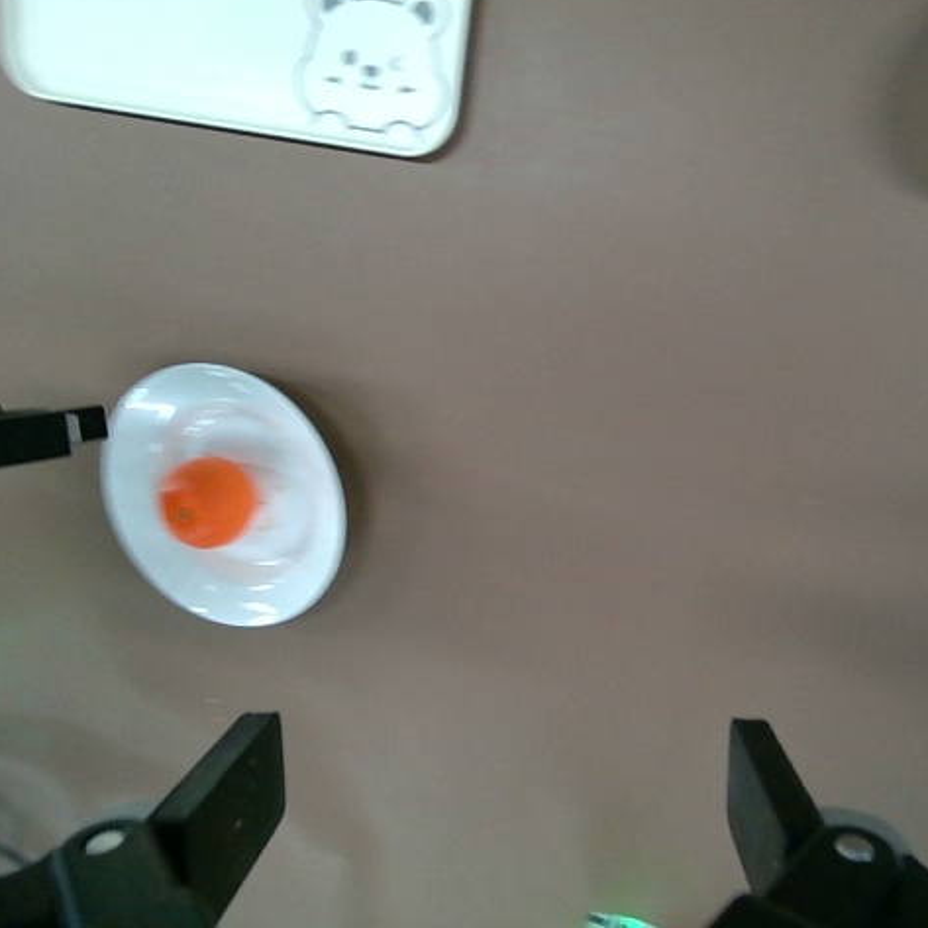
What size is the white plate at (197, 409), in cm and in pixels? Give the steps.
True span ≈ 22.2 cm
Edges: (161, 371), (285, 619)
Span in pixels = √((285 − 161)² + (619 − 371)²) = 277 px
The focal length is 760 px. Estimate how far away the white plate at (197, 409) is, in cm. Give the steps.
Depth = focal length × true span ÷ span in pixels = 760 × 22.2 ÷ 277 = 60.9 cm
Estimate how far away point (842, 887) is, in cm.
9.7
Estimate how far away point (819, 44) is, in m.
0.463
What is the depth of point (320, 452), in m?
0.582
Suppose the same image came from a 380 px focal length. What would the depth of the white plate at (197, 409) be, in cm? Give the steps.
Depth = focal length × true span ÷ span in pixels = 380 × 22.2 ÷ 277 = 30.5 cm
